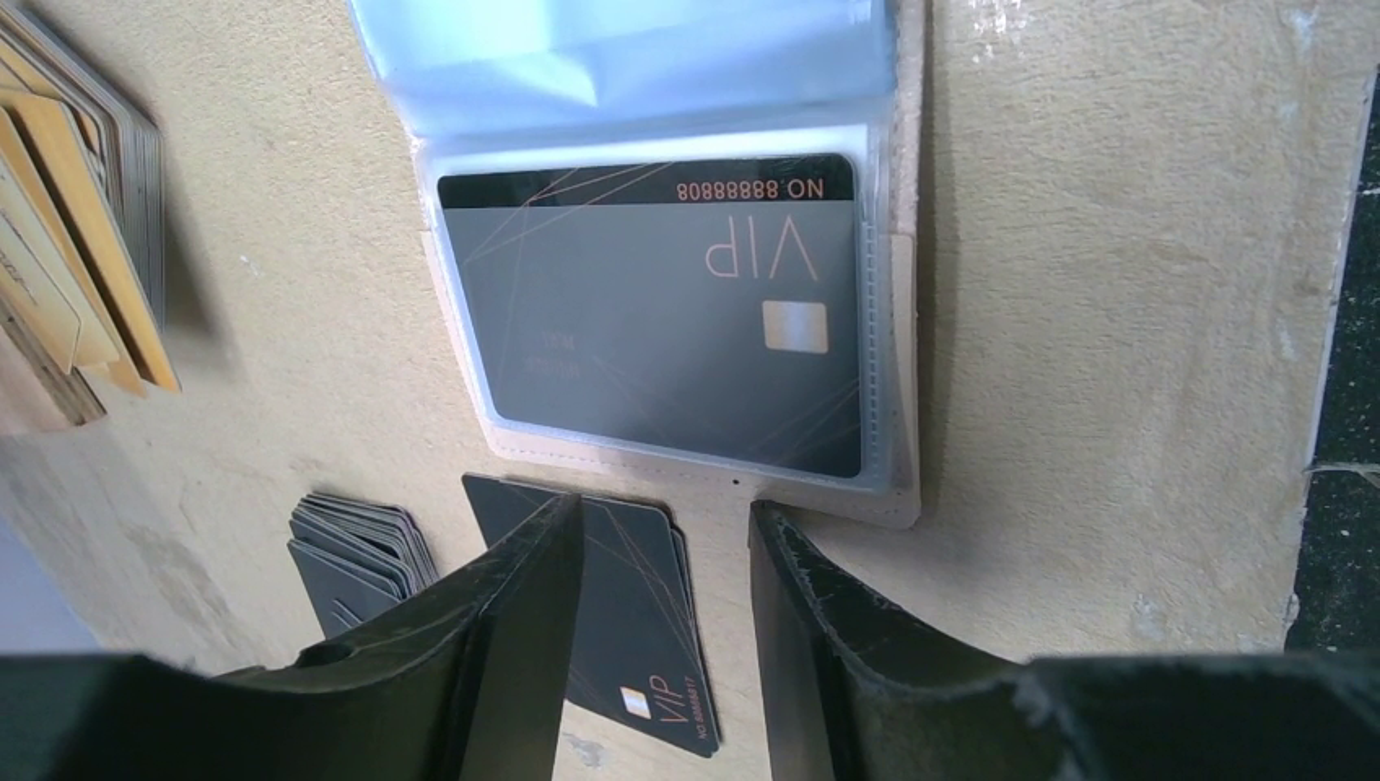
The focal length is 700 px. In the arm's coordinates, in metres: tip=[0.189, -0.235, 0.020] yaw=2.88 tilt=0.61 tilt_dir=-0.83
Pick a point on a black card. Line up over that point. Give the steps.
Black card: at (640, 682)
Going straight down, the gripper lands at: (690, 482)
Gap right in the image ≈ -0.015 m
Gap up in the image ≈ -0.076 m
Image right, in the arm's axes = (cos(yaw), sin(yaw)) = (cos(2.88), sin(2.88)) = (-0.966, 0.259)
Image up, in the arm's axes = (-sin(yaw), cos(yaw)) = (-0.259, -0.966)
Move = gap right × image right + gap up × image up = -0.015 × (-0.966, 0.259) + (-0.076) × (-0.259, -0.966) = (0.034, 0.070) m
Goal = tip + move = (0.189, -0.235) + (0.034, 0.070) = (0.223, -0.165) m
Length of the move = √(0.034² + 0.070²) = 0.078 m
Already lined up (within 0.02 m)? 0.078 ≥ 0.02, so no
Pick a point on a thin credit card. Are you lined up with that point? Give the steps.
Thin credit card: at (658, 275)
Going straight down, the gripper lands at: (690, 482)
Gap right in the image ≈ 0.001 m
Gap up in the image ≈ 0.052 m
Image right, in the arm's axes = (cos(yaw), sin(yaw)) = (cos(2.88), sin(2.88)) = (-0.966, 0.259)
Image up, in the arm's axes = (-sin(yaw), cos(yaw)) = (-0.259, -0.966)
Move = gap right × image right + gap up × image up = 0.001 × (-0.966, 0.259) + 0.052 × (-0.259, -0.966) = (-0.014, -0.050) m
Goal = tip + move = (0.189, -0.235) + (-0.014, -0.050) = (0.175, -0.285) m
Length of the move = √((-0.014)² + (-0.050)²) = 0.052 m
Lined up (within 0.02 m)? 0.052 ≥ 0.02, so no
